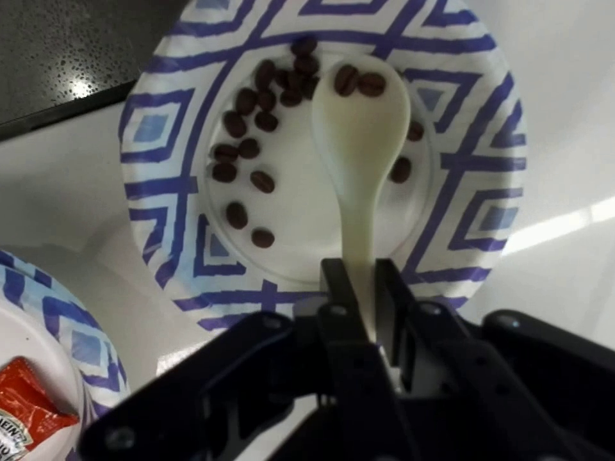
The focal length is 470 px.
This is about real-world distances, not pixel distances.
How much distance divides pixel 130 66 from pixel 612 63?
89.6 centimetres

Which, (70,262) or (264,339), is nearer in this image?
(264,339)

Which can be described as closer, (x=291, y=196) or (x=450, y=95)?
(x=450, y=95)

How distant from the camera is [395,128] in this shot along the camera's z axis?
166 millimetres

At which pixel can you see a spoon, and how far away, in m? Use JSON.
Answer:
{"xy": [355, 159], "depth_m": 0.168}

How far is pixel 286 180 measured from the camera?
203 mm

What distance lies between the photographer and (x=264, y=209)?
0.20 m

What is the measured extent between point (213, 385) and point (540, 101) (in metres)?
0.19

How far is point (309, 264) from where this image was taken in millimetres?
210

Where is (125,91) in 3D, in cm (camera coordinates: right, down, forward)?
(-7.9, -6.1, 19.9)

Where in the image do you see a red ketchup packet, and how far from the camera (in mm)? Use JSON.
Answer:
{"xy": [11, 409], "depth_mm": 188}

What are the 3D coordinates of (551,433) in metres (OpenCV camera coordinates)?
(0.039, 0.033, 0.078)

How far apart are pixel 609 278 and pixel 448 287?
10.0 cm

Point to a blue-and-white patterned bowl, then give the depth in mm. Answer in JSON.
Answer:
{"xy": [156, 192], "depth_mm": 166}

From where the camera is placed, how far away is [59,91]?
2.976 feet

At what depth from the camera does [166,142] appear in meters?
0.17

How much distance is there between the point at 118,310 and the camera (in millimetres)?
200

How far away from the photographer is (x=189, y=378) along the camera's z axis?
0.10 meters

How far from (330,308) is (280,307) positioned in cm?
6.9

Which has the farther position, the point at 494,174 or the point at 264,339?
the point at 494,174
